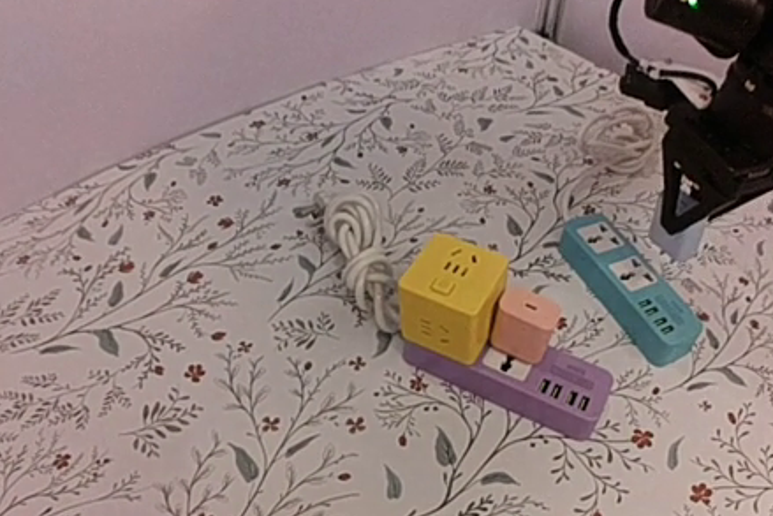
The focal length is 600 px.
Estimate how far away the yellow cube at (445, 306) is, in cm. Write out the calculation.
True size: about 8.0 cm
Edge pixels: (429, 349), (469, 243)
Size in the image = sqrt((469 - 429)^2 + (349 - 243)^2) = 113 px
Distance from the camera = focal length * true size / size in the image = 600 * 8.0 / 113 = 42.5 cm
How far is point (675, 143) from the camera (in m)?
0.384
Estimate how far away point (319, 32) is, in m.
0.698
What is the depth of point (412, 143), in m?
0.667
